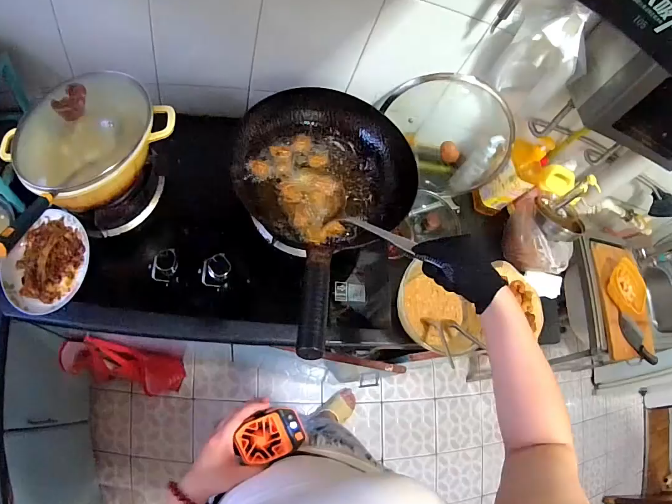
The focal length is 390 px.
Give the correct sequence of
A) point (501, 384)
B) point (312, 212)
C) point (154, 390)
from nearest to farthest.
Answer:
point (501, 384) < point (312, 212) < point (154, 390)

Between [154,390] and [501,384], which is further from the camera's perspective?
[154,390]

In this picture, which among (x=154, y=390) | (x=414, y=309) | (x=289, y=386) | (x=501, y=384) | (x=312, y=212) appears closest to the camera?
(x=501, y=384)

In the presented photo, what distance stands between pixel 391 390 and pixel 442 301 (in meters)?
0.804

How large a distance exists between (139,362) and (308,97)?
808 mm

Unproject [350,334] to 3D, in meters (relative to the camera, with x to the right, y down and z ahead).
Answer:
(0.031, 0.172, 0.796)

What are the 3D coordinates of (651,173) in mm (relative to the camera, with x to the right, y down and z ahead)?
(1001, -261, 911)

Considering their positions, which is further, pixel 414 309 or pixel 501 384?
pixel 414 309

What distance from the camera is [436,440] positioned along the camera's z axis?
57.65 inches

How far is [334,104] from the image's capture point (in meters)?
0.710

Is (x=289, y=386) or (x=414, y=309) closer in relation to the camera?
(x=414, y=309)

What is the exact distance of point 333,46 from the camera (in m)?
0.719

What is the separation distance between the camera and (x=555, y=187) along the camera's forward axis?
0.857 meters

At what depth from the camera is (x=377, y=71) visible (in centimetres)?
77.8

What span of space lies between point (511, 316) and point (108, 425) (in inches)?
54.25

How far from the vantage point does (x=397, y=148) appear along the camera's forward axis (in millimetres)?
674

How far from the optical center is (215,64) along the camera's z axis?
2.477ft

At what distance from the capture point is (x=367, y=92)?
0.776 metres

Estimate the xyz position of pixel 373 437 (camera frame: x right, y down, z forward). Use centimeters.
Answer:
(15.3, 73.8, 142.1)

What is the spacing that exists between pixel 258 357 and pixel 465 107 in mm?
1102

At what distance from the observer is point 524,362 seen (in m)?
0.399

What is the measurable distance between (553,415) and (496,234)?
2.147ft

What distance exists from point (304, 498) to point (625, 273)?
123.3 centimetres
